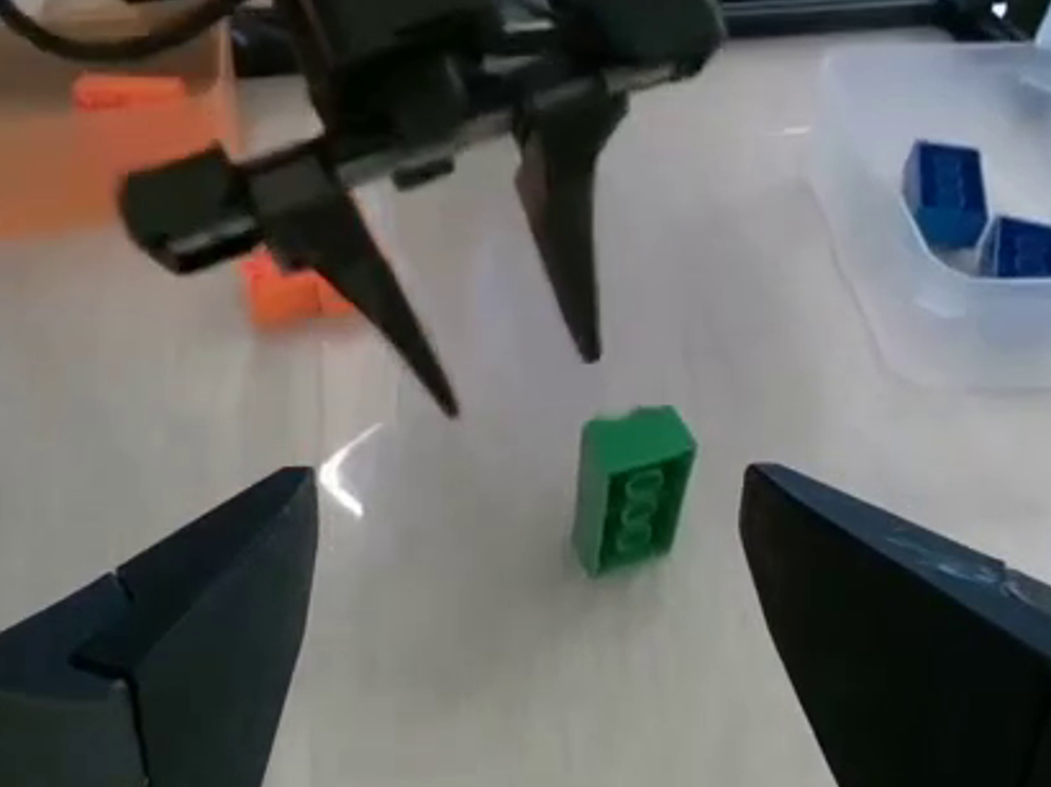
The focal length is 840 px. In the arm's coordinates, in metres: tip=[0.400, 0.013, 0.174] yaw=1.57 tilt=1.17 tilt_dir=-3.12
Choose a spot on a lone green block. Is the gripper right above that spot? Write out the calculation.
Lone green block: pixel (634, 490)
Going straight down, the gripper lands: below the picture
Gap right in the picture ≈ 0.033 m
Gap up in the picture ≈ 0.098 m
Picture right, in the arm's axes = (cos(yaw), sin(yaw)) = (cos(1.57), sin(1.57)) = (0.001, 1.000)
Picture up, in the arm's axes = (-sin(yaw), cos(yaw)) = (-1.000, 0.001)
Move = gap right * picture right + gap up * picture up = 0.033 * (0.001, 1.000) + 0.098 * (-1.000, 0.001) = (-0.098, 0.033) m
Target = tip + move = (0.400, 0.013) + (-0.098, 0.033) = (0.302, 0.046) m
Length of the move = sqrt((-0.098)^2 + 0.033^2) = 0.103 m
Lined up (within 0.02 m)? 0.103 >= 0.02, so no
